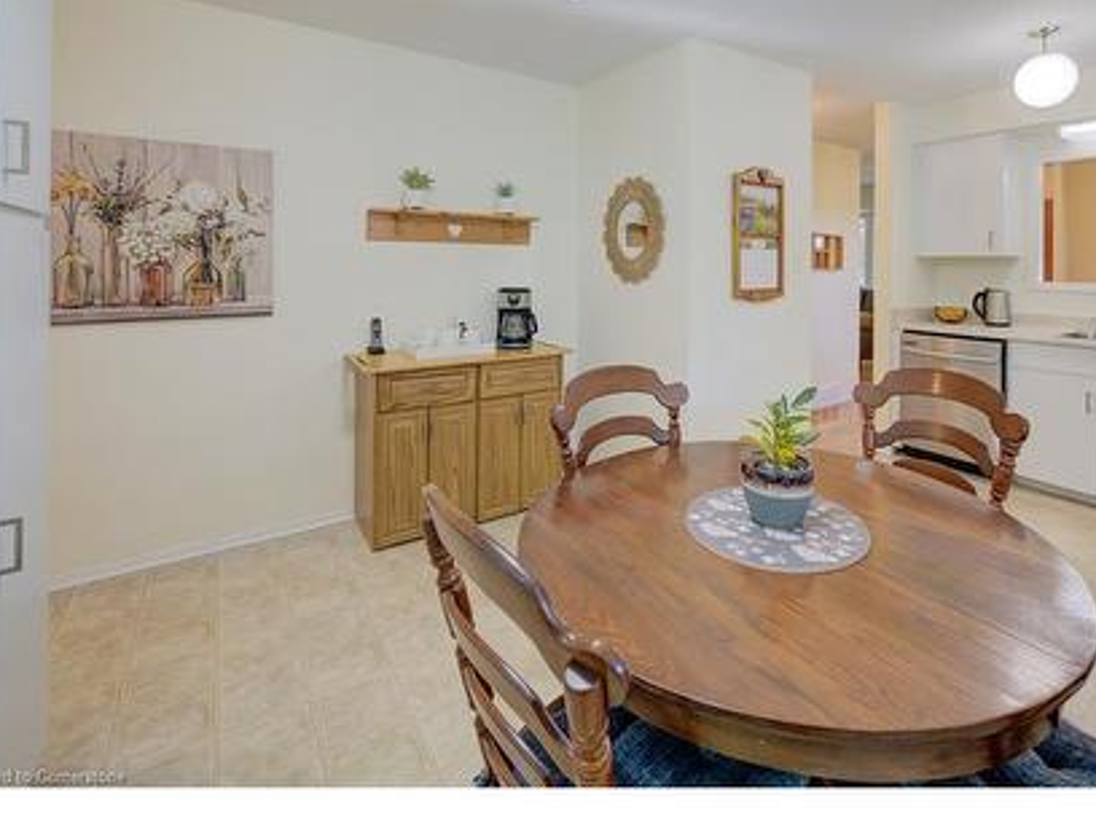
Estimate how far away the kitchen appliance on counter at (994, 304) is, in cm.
418.4
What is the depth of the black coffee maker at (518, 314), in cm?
354.1
